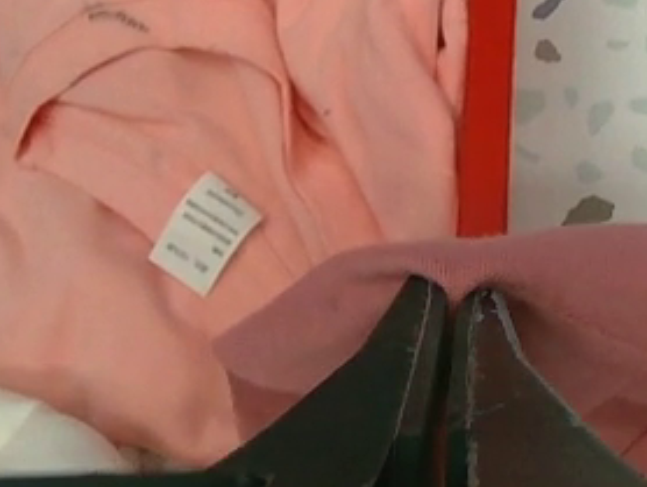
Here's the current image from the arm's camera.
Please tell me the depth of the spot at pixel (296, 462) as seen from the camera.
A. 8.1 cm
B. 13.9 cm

A

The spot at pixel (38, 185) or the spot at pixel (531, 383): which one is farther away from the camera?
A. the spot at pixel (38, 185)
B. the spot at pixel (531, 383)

A

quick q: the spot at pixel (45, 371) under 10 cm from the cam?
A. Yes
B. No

B

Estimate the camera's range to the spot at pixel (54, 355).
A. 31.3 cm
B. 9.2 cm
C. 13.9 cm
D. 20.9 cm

A

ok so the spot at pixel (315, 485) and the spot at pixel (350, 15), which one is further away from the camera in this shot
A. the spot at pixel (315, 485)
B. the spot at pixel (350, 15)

B

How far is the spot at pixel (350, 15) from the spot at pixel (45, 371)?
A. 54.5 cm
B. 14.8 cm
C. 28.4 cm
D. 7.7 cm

B

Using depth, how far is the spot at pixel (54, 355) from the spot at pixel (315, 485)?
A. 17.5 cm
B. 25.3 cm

B

